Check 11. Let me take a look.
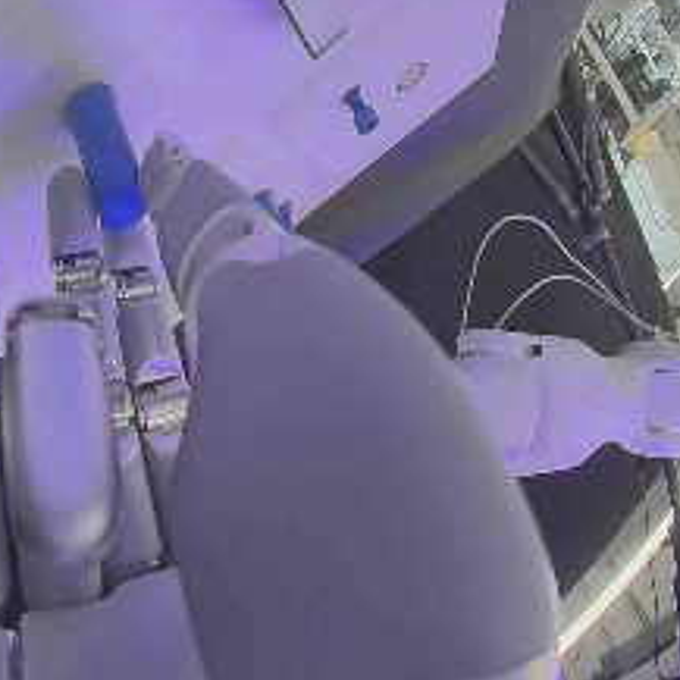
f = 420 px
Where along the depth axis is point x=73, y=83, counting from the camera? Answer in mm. Approximately 113 mm
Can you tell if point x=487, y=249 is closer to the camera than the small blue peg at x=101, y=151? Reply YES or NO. NO
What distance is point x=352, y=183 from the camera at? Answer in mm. Approximately 377 mm
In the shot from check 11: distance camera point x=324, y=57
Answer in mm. Approximately 187 mm
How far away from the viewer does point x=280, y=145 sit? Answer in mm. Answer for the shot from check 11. Approximately 235 mm
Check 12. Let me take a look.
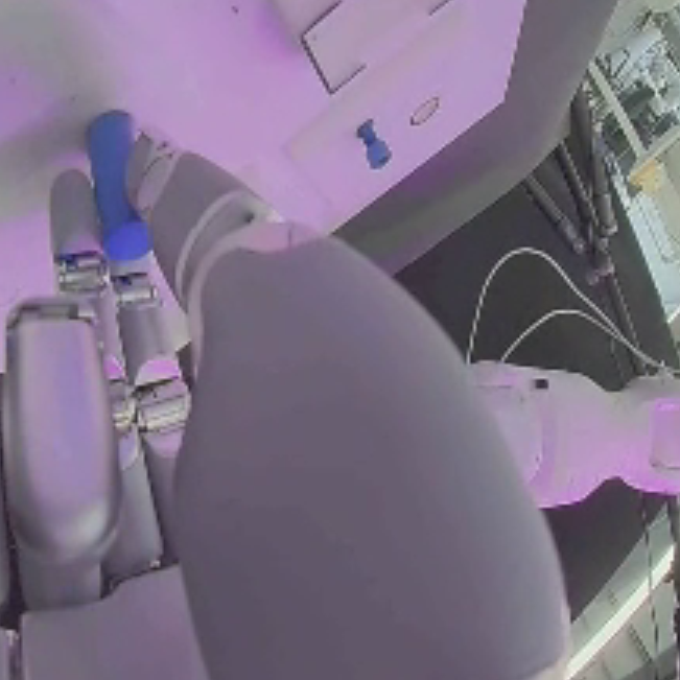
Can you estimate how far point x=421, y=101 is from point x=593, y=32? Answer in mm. Approximately 233 mm
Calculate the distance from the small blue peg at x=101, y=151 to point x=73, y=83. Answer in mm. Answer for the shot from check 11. Approximately 29 mm
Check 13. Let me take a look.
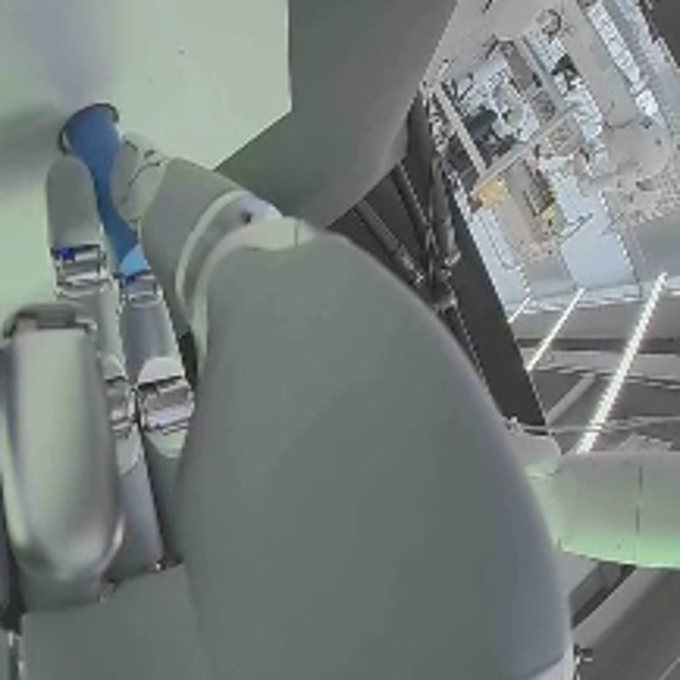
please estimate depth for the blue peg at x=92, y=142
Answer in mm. Approximately 106 mm
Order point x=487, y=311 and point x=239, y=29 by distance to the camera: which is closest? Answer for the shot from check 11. Point x=239, y=29
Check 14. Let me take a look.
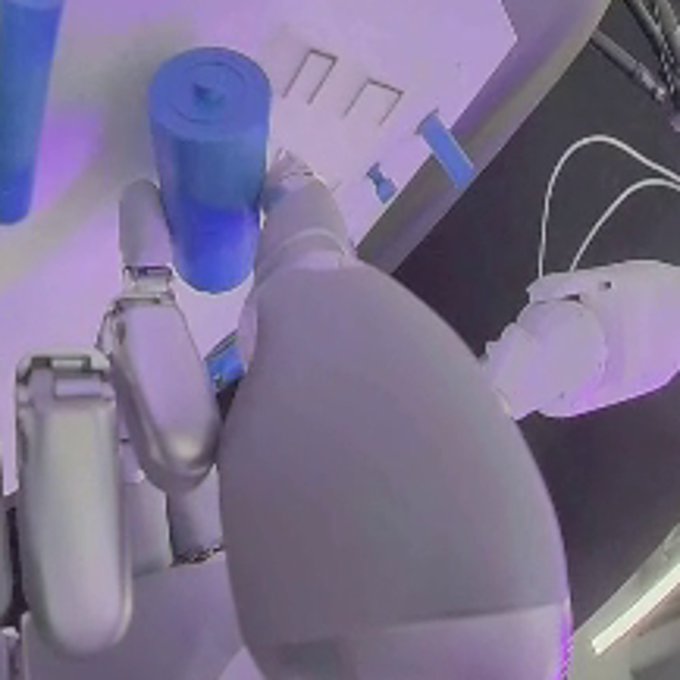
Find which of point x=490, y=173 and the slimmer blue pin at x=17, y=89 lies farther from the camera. Point x=490, y=173
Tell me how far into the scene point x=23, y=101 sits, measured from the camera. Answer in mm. Approximately 64 mm
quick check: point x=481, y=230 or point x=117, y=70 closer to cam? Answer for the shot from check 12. Point x=117, y=70
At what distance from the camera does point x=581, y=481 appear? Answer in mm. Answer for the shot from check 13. Approximately 408 mm
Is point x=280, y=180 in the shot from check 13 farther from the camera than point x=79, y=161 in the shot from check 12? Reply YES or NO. YES
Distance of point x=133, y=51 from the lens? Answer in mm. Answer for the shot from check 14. Approximately 91 mm
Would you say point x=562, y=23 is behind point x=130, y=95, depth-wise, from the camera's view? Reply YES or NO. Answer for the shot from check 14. YES
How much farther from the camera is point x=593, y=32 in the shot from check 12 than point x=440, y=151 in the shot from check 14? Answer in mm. 55 mm
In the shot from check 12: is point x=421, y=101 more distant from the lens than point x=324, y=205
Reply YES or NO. NO
